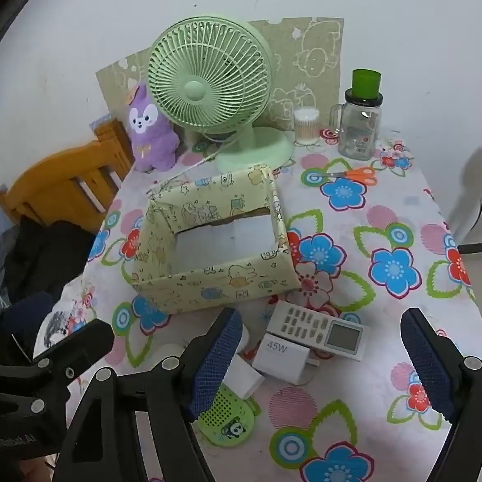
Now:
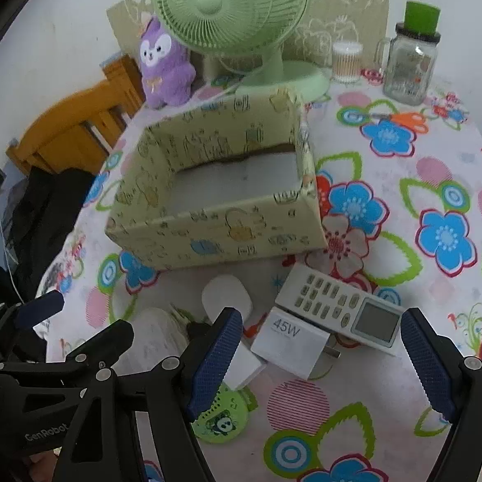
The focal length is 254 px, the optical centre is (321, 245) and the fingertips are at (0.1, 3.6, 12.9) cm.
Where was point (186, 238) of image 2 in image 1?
[198, 287]
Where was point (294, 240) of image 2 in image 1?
[276, 283]
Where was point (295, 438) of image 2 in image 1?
[293, 434]
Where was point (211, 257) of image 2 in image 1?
[215, 301]
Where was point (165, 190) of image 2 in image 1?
[169, 249]
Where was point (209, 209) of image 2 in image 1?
[217, 266]
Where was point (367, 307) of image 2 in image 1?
[335, 327]
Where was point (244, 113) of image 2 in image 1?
[229, 186]
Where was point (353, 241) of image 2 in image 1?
[320, 280]
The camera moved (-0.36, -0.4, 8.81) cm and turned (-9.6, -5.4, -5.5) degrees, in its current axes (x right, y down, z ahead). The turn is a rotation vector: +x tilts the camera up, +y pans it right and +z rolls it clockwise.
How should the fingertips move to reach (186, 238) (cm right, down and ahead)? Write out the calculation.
Match in image 1: (198, 287)
Lens distortion: noticeable, but triangulation still works here
Without the rotation = (198, 287) rotated by (9.6, 5.4, 5.5) degrees = (226, 233)
Shift in x = 226 - 186 = 40 px
Pixels from centre = 226 - 321 = -95 px
Depth = (focal length × move right - pixels from centre × move ahead) / shift = (254 × (-0.36) - (-95) × 8.81) / 40 = (-91.44 - (-836.95)) / 40 = 745.51 / 40 = 18.6 cm
Right of the camera ≈ -10.9 cm
Down from the camera ≈ -0.5 cm
From the fingertips = (right, down, depth) - fingertips = (-10.9, -0.5, 18.6) - (0.1, 3.6, 12.9) = (-11.0, -4.1, 5.7) cm
If I closed now, would that point be between the fingertips? no
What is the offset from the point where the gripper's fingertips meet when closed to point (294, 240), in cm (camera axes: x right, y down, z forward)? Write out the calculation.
Match in image 1: (276, 283)
Lens distortion: small
Without the rotation = (276, 283) rotated by (9.6, 5.4, 5.5) degrees = (299, 237)
Shift in x = 299 - 294 = 5 px, too small to triangulate
Estimated depth ≈ 22.3 cm
Right of the camera = (x - centre x) × depth / focal length = (294 - 321) × 22.3 / 254 = -2.4 cm
Down from the camera = (y - centre y) × depth / focal length = (240 - 245) × 22.3 / 254 = -0.4 cm
From the fingertips = (right, down, depth) - fingertips = (-2.4, -0.4, 22.3) - (0.1, 3.6, 12.9) = (-2.5, -4.0, 9.4) cm
If I closed now, would that point be between the fingertips? no
